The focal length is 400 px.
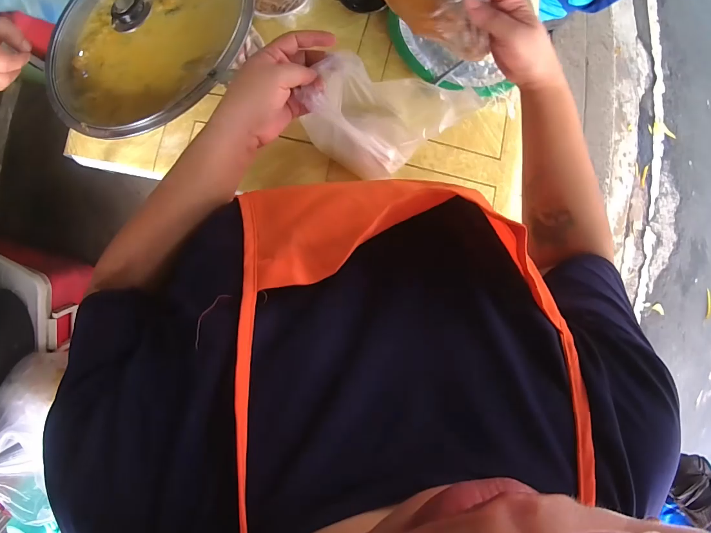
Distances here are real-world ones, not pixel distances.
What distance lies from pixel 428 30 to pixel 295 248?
228 mm

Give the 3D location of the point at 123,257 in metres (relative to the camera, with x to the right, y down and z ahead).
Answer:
(-0.205, -0.003, 0.308)

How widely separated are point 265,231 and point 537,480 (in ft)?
0.74

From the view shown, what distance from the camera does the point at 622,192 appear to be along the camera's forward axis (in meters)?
1.52

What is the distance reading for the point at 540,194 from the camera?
351 millimetres

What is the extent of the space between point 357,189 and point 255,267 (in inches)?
4.07

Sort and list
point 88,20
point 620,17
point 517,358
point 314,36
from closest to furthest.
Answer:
point 517,358 < point 314,36 < point 88,20 < point 620,17

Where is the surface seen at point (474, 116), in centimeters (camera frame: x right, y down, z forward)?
(18.4, -23.2, 56.6)

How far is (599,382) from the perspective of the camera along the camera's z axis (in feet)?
0.64

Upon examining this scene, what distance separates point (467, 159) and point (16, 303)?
3.648 ft

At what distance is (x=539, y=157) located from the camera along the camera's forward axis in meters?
0.34

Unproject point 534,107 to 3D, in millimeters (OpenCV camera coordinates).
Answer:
(168, -149, 326)

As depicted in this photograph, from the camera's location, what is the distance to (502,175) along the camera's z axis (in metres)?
0.58

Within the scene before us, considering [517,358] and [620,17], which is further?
[620,17]

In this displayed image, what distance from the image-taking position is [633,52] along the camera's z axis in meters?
1.42

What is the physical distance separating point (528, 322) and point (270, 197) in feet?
0.68

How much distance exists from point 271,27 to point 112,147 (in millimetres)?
306

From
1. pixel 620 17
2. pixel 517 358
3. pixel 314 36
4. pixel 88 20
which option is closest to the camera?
pixel 517 358

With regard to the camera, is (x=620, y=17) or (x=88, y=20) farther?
(x=620, y=17)

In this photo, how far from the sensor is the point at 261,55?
31.9cm

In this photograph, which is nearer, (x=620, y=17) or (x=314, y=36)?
(x=314, y=36)

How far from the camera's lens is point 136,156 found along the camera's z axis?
505 mm

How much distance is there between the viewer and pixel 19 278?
74.8 cm
